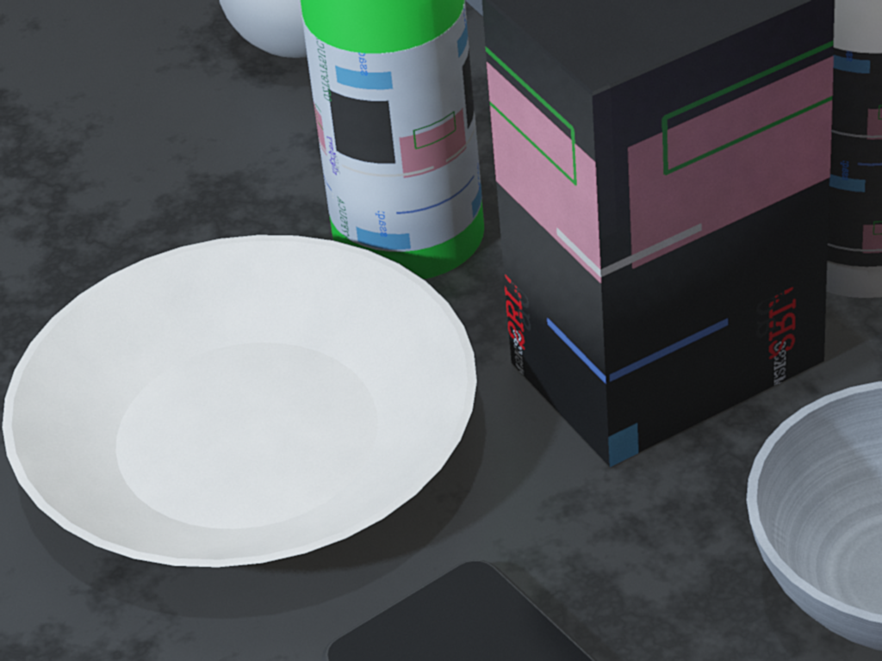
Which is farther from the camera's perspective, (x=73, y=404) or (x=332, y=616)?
(x=73, y=404)

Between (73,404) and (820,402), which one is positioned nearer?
(820,402)

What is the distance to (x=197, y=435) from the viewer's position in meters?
0.920

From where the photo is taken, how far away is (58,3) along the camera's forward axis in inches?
44.39

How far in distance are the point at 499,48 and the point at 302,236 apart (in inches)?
7.39

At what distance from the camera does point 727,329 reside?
2.914ft

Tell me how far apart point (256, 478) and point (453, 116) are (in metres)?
0.149

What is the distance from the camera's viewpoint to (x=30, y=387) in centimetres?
91.8

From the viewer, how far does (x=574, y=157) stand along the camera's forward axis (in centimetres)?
81.9

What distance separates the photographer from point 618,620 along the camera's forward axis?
0.848m

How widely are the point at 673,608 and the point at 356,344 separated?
0.539 feet

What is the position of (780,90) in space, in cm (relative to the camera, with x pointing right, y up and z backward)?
(10.8, 7.6, -83.3)

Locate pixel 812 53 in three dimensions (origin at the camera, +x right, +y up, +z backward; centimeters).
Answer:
(11.8, 8.8, -83.1)

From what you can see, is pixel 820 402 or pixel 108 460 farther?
pixel 108 460

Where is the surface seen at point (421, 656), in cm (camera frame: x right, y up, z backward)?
(-0.6, -10.3, -83.2)

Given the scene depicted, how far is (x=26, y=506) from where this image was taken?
2.974 feet

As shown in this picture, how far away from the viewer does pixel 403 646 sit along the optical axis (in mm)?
836

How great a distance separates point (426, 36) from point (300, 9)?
147 millimetres

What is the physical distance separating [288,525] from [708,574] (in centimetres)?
14.1

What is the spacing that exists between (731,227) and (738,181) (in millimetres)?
19

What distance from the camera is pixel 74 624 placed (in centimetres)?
86.5
